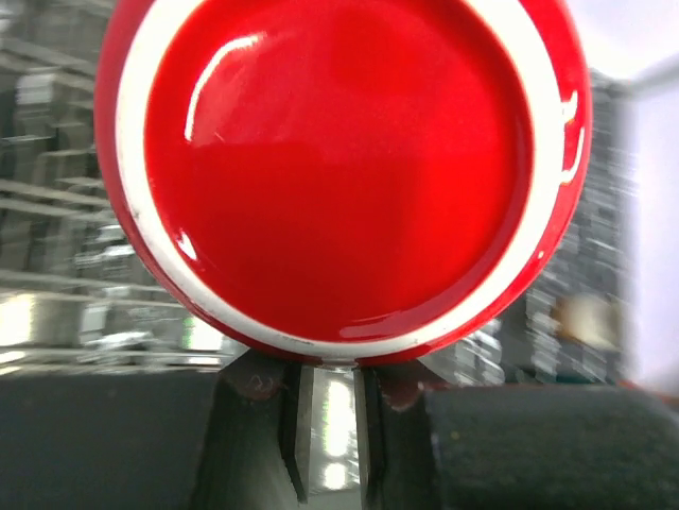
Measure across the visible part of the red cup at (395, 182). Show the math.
Real size ≈ 8.5 cm
Edge pixels: (106, 182), (582, 182)
Size in the image = 582 - 106 = 476 px
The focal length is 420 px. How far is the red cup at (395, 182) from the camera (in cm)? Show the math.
Distance from the camera = focal length · real size / size in the image = 420 · 8.5 / 476 = 7.5 cm
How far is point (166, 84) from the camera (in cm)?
7.1
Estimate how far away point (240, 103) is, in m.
0.074
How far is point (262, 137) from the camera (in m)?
0.075
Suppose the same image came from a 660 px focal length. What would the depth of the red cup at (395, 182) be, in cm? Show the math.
Distance from the camera = focal length · real size / size in the image = 660 · 8.5 / 476 = 11.8 cm
